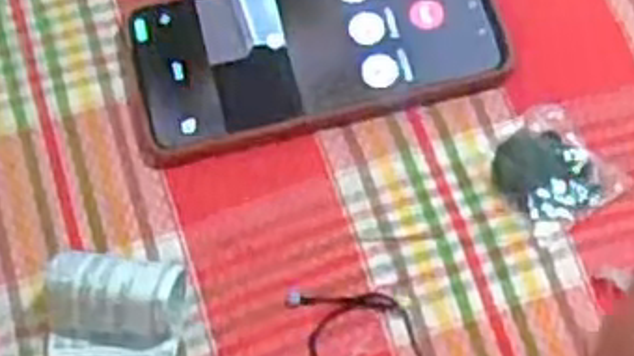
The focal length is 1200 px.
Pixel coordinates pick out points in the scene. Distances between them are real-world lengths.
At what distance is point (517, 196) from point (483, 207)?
0.015 metres

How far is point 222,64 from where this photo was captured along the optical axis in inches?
21.00

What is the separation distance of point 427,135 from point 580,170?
6.7cm

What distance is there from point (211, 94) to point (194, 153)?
0.028 meters

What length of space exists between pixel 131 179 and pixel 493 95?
0.161 metres

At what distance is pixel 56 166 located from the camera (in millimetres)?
526

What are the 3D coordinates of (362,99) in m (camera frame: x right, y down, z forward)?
(0.020, -0.034, 0.526)

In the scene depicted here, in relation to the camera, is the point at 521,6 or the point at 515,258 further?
the point at 521,6

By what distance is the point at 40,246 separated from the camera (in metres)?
0.512

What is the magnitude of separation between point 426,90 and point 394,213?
60mm

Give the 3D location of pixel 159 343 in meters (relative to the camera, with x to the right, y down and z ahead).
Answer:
(-0.062, 0.066, 0.486)

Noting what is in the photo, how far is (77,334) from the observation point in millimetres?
486

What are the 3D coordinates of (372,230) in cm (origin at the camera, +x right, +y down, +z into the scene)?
(2.3, 2.2, 49.7)

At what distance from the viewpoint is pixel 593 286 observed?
0.485m

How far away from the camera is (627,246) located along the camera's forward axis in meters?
0.493

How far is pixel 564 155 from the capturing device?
0.509 meters

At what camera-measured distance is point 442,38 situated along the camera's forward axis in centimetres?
53.3

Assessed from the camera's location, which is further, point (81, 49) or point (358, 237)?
point (81, 49)

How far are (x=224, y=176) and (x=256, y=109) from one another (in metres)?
0.033

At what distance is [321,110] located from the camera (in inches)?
20.66
